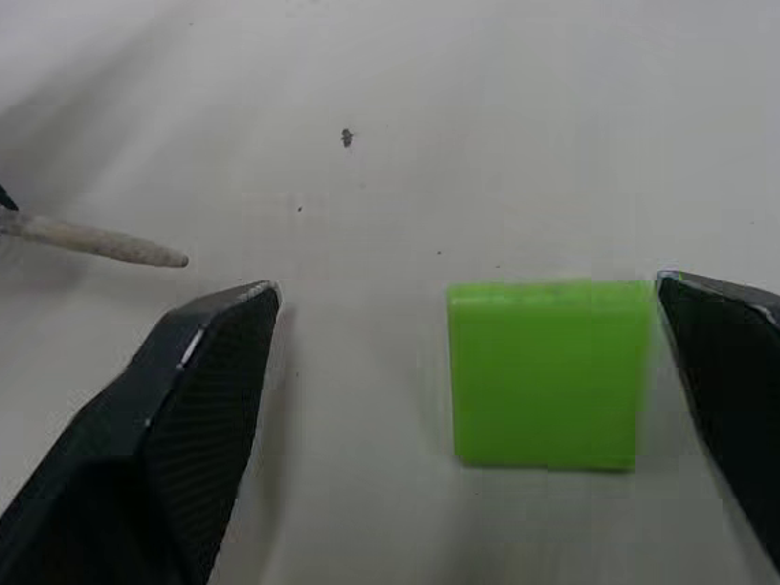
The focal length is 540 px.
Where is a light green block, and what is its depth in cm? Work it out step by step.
Position in the image: (551, 372)
Endpoints: (451, 375), (644, 375)
Span in the image = 644 − 451 = 193 px
Physical span ≈ 2.9 cm
Distance from the camera = focal length × physical span ÷ span in the image = 540 × 2.9 ÷ 193 = 8.1 cm
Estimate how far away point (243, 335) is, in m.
0.084
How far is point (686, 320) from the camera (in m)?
0.088
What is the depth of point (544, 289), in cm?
8.1
